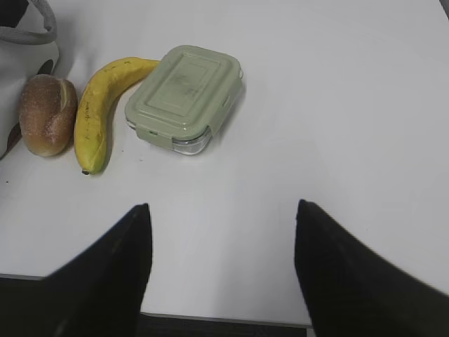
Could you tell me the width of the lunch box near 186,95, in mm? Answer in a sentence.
The real-world width of the lunch box near 186,95 is close to 106 millimetres.
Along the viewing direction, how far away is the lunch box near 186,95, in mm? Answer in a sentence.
In camera coordinates, the lunch box near 186,95 has a depth of 397 millimetres.
